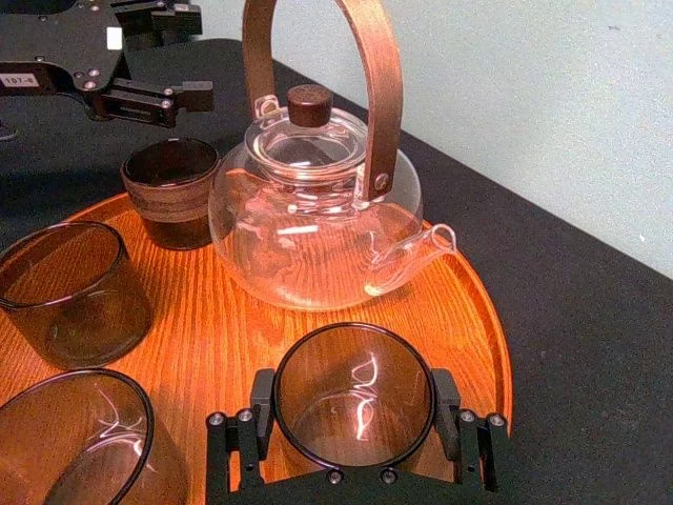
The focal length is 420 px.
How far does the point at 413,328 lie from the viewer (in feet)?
0.859

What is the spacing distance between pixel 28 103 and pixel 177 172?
1.091 feet

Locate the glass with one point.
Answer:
(353, 411)

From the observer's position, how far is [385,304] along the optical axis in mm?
276

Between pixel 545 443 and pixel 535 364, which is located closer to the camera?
pixel 545 443

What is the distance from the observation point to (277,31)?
609 millimetres

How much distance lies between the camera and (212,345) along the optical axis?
251 millimetres

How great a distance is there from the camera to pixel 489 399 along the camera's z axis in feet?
0.735

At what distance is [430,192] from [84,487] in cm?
32.2

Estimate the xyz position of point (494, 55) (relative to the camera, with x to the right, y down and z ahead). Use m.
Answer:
(0.132, -0.173, 0.349)

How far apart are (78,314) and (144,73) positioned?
0.502 m

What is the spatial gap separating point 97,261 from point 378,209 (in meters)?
0.181

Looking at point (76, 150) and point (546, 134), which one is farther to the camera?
point (76, 150)

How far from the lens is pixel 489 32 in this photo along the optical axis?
1.132 ft

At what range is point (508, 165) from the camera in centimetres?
38.3

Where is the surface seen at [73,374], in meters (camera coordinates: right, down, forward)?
(-0.110, 0.048, 0.170)

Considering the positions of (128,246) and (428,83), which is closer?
(128,246)

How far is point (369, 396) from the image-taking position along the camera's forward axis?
0.203 metres
